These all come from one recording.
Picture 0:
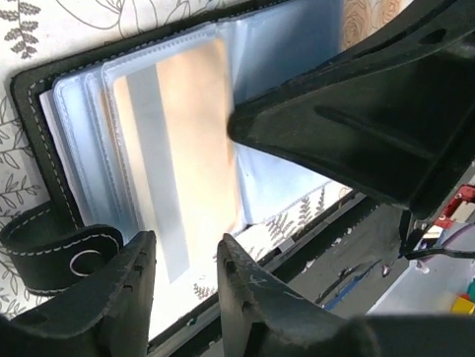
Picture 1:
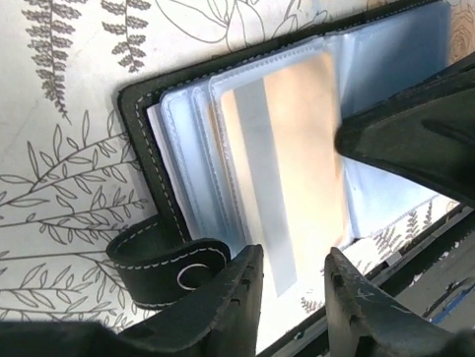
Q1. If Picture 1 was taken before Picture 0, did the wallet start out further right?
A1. yes

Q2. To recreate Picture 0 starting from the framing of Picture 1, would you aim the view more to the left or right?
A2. right

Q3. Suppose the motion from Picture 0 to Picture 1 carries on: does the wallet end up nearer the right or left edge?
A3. right

